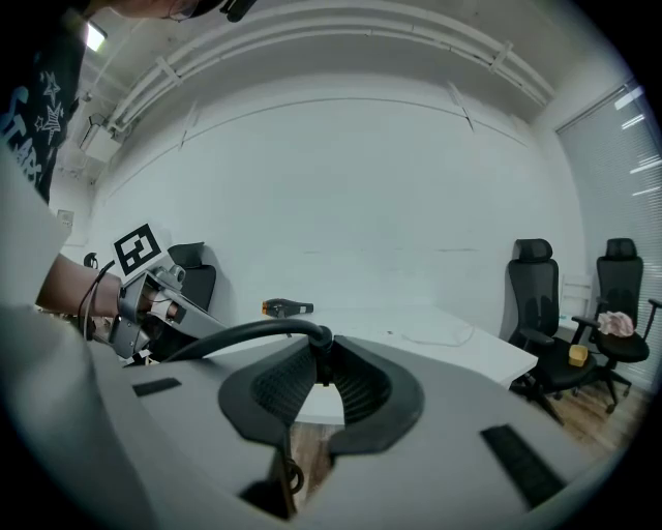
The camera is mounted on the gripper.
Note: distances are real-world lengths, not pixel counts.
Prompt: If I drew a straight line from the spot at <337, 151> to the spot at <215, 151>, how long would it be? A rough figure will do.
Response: 36 inches.

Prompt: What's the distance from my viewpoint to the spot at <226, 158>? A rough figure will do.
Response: 34 inches.

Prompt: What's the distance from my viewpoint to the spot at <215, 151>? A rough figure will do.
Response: 34 inches.

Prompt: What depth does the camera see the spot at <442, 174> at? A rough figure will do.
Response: 30 inches.

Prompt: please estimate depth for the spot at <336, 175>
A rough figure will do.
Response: 32 inches.

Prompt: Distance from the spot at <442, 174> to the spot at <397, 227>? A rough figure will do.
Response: 19 inches.

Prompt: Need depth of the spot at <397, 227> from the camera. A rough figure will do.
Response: 31 inches.

